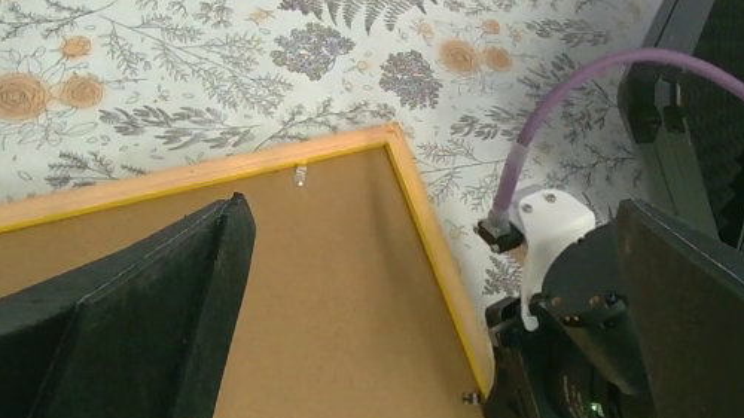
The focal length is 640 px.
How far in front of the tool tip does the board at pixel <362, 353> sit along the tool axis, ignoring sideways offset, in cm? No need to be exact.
9 cm

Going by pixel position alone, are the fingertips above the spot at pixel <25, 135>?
no

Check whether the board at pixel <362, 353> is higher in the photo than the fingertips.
no

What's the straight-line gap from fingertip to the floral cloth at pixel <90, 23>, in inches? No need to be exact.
18 in

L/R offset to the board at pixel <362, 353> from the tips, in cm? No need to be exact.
left 5 cm

